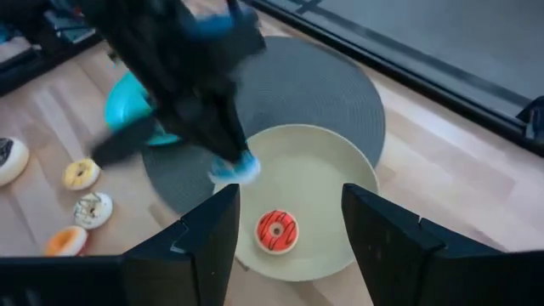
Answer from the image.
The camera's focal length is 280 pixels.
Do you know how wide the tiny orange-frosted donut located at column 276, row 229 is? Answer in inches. 1.9 inches
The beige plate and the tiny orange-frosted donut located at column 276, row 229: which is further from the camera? The beige plate
